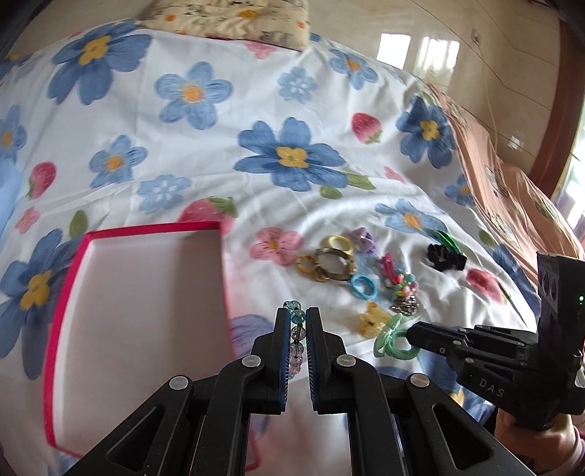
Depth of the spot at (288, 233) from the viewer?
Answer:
377 millimeters
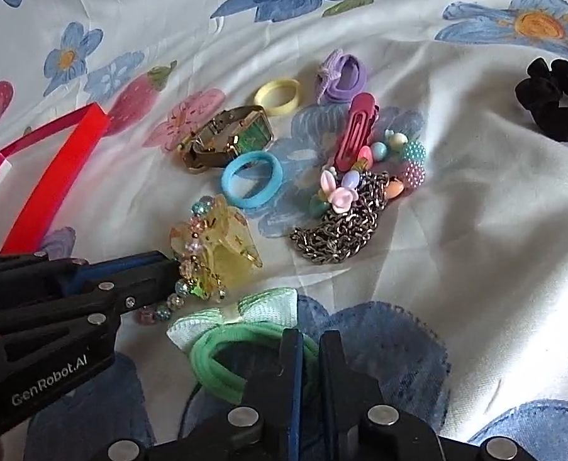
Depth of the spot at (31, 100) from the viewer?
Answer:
578 millimeters
